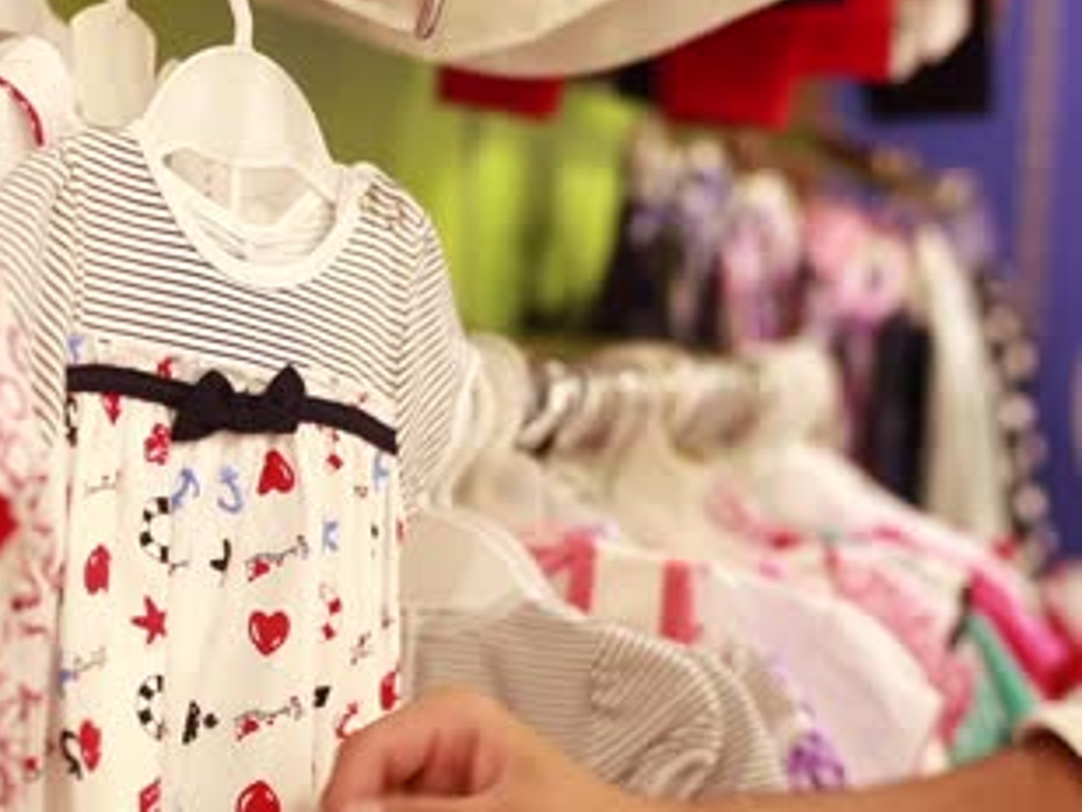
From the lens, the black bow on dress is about 1.71 m away.
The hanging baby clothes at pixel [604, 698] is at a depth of 2.06 m.
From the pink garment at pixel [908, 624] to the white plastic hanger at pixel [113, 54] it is 0.97 m.
